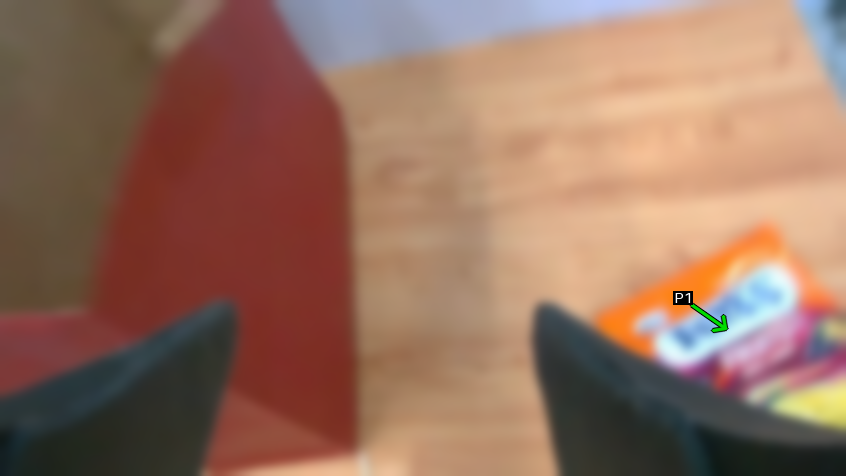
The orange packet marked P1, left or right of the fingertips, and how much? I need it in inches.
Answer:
right by 8.3 inches
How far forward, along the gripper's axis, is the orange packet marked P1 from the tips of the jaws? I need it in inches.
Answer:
4.2 inches
